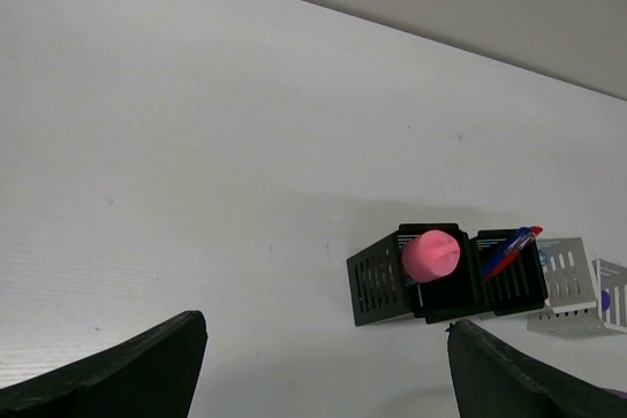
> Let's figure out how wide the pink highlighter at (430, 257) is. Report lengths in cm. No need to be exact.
5 cm.
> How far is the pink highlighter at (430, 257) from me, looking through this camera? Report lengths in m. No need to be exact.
0.38 m.
